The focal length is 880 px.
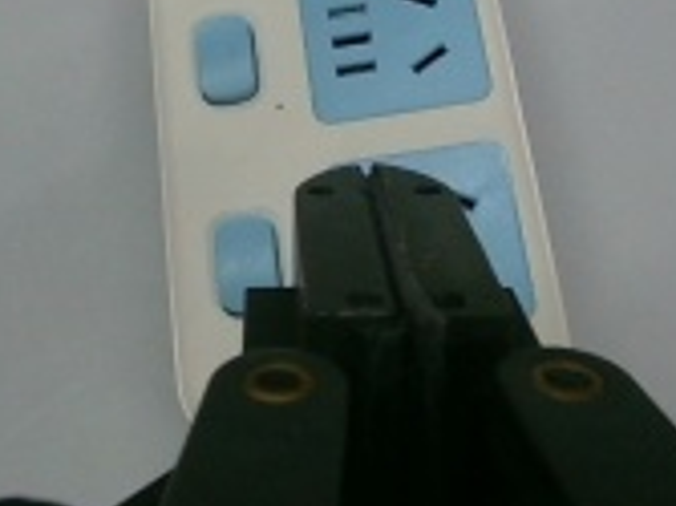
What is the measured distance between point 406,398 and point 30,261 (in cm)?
13.9

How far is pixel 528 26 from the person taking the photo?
0.202 m

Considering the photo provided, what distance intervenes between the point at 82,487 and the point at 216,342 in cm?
5.3

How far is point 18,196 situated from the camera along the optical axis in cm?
20.3

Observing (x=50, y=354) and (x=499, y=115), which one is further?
(x=50, y=354)

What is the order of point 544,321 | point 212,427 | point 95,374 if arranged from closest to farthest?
1. point 212,427
2. point 544,321
3. point 95,374

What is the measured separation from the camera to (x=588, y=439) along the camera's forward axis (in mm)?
68

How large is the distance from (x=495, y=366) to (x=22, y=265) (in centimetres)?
14.9

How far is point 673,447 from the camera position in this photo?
0.067m

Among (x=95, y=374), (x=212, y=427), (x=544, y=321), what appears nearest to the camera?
(x=212, y=427)

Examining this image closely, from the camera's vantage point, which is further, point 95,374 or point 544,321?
point 95,374

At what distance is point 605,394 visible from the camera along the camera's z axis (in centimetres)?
7.3

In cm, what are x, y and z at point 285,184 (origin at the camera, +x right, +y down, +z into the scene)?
(-1.0, -1.3, 16.6)

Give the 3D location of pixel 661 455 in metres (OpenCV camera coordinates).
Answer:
(0.023, 0.014, 0.066)

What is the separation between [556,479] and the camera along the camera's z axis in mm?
64

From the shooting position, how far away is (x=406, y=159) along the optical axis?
164mm

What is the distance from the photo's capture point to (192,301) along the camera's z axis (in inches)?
6.40

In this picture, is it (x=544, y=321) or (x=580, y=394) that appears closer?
(x=580, y=394)

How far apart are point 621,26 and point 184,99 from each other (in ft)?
0.334

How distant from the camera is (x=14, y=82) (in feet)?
0.687

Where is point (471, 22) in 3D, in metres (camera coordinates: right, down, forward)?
(0.026, -0.045, 0.169)

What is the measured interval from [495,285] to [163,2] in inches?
4.61
